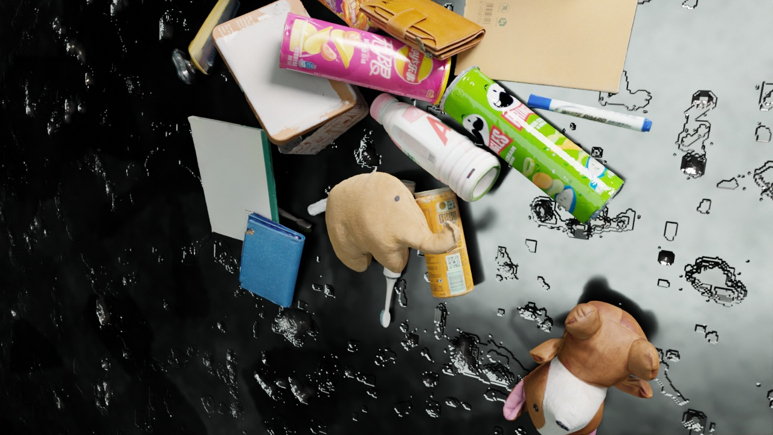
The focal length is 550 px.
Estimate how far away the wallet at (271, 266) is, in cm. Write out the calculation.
Edges: (277, 223), (262, 297)
Real size parallel to the image plane: about 12.2 cm
Apparent size = sqrt((277 - 262)^2 + (297 - 223)^2) = 76 px
Depth = focal length * real size / apparent size = 550 * 12.2 / 76 = 88.3 cm
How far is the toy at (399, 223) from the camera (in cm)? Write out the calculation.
Edges: (326, 227), (458, 228)
Real size parallel to the image plane: about 17.7 cm
Apparent size = sqrt((458 - 326)^2 + (228 - 227)^2) = 132 px
Depth = focal length * real size / apparent size = 550 * 17.7 / 132 = 73.8 cm
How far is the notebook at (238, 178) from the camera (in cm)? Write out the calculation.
Edges: (216, 119), (241, 240)
Real size parallel to the image plane: about 19.5 cm
Apparent size = sqrt((241 - 216)^2 + (240 - 119)^2) = 124 px
Depth = focal length * real size / apparent size = 550 * 19.5 / 124 = 86.5 cm
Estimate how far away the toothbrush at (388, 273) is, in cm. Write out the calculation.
Edges: (407, 180), (382, 326)
Real size parallel to the image plane: about 21.6 cm
Apparent size = sqrt((407 - 382)^2 + (326 - 180)^2) = 148 px
Depth = focal length * real size / apparent size = 550 * 21.6 / 148 = 80.3 cm
